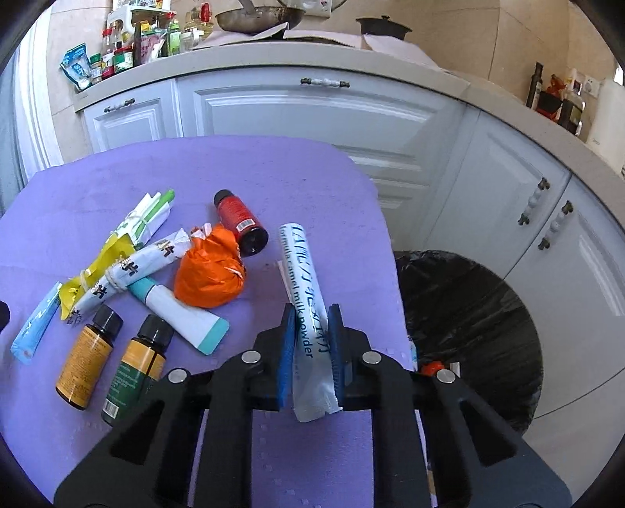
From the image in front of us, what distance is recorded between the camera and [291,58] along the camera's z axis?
42.4cm

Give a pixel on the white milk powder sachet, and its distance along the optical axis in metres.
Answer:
(309, 313), 0.112 metres

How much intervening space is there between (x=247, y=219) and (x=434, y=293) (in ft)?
0.95

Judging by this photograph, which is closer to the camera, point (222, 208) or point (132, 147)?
point (222, 208)

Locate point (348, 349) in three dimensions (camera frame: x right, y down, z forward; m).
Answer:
(0.013, 0.036, 0.084)

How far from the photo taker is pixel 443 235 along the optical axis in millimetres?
695

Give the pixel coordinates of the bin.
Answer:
[488,313]

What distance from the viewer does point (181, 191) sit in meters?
0.23

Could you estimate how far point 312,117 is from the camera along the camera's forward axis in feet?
1.82

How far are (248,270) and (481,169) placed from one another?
0.64 m

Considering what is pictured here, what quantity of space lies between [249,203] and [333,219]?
7.8cm

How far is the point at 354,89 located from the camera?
497 mm

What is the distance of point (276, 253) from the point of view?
0.573ft

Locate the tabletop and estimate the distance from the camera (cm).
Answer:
(274,168), 26.5 cm

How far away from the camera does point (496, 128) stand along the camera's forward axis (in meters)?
0.41

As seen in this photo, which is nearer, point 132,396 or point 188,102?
point 132,396

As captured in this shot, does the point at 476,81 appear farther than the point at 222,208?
Yes

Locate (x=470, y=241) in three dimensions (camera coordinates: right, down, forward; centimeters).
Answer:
(43.4, -3.2, 56.5)

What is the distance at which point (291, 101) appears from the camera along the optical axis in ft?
1.71

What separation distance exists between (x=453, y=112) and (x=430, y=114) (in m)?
0.08
